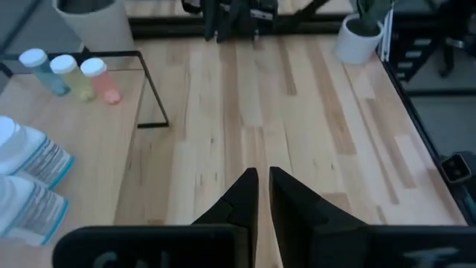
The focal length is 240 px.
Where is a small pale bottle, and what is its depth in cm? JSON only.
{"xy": [93, 66], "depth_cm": 29.1}
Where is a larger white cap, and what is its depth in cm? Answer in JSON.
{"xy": [33, 56], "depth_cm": 29.7}
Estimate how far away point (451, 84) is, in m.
1.755
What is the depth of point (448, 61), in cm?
183.0
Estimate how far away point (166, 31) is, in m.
0.638
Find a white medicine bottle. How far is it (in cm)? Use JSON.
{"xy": [33, 208], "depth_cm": 21.4}
